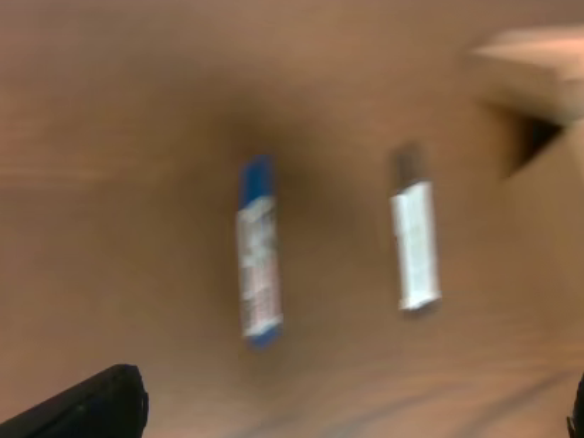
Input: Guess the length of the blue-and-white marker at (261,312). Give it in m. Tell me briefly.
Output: I make the blue-and-white marker at (261,312) about 0.143 m.
